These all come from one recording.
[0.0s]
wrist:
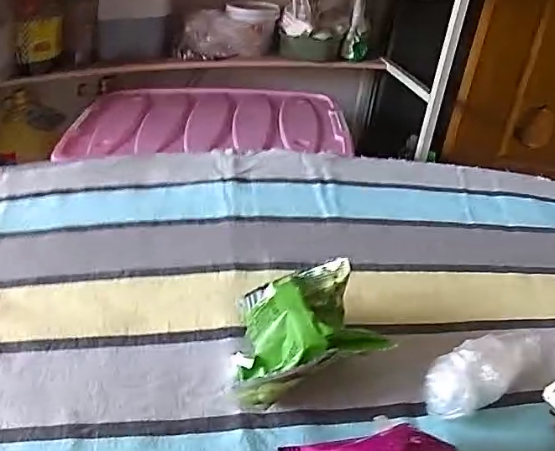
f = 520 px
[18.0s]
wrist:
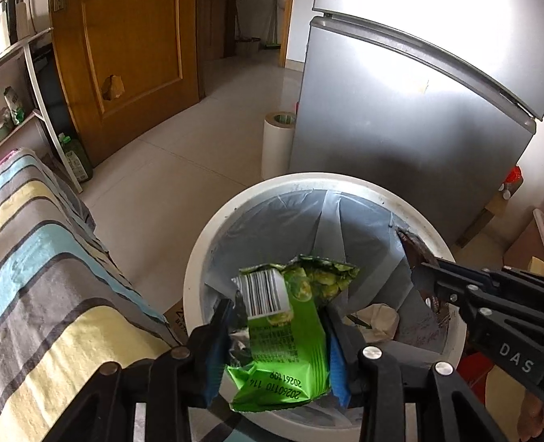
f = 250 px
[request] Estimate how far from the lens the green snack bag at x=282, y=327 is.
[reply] 0.082m.
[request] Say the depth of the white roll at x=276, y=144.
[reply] 0.789m.
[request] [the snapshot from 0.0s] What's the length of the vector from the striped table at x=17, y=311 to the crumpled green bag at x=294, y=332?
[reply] 0.155m.
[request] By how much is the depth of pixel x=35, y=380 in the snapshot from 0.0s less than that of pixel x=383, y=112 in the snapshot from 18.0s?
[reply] 0.198m.
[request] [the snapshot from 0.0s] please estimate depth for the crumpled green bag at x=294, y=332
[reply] 0.199m.
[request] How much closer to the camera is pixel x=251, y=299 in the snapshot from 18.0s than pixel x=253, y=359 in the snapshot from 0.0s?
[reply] 0.121m.
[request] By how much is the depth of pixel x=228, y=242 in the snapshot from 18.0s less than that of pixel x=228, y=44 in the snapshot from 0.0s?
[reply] 0.901m.
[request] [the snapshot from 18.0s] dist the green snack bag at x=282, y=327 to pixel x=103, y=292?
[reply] 0.138m.
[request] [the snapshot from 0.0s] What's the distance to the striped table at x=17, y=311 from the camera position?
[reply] 0.250m.
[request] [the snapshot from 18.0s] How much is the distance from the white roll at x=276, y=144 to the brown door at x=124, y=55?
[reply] 0.837m.
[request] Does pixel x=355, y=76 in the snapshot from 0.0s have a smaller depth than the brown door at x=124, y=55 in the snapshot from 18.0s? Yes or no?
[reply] No.
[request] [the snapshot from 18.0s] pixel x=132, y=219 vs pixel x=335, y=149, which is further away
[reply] Pixel x=132, y=219.
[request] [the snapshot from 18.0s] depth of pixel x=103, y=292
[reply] 0.142m.
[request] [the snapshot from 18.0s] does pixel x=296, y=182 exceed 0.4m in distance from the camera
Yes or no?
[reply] No.
